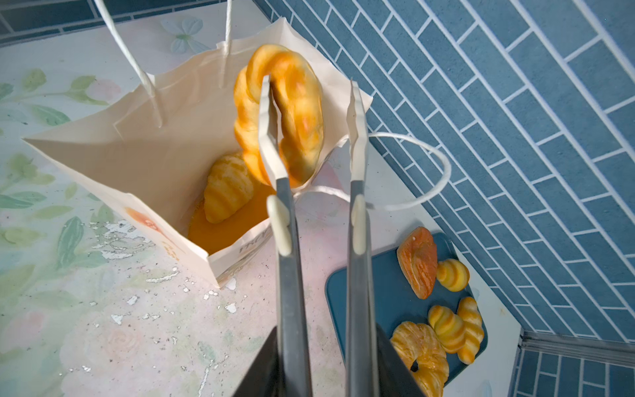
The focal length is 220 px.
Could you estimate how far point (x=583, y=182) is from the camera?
38.6 cm
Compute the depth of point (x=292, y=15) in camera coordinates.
56.7 cm
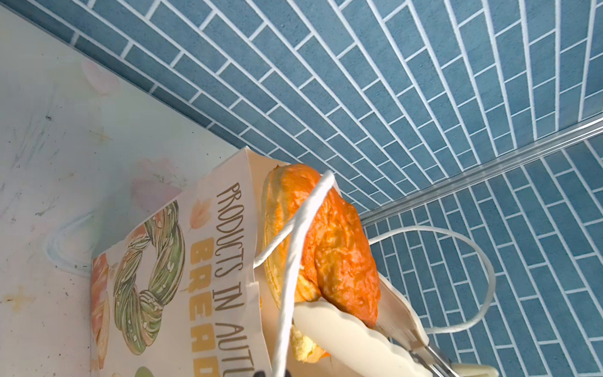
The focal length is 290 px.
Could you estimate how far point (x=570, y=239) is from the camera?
73.7 cm
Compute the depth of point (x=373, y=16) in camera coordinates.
47.9 cm
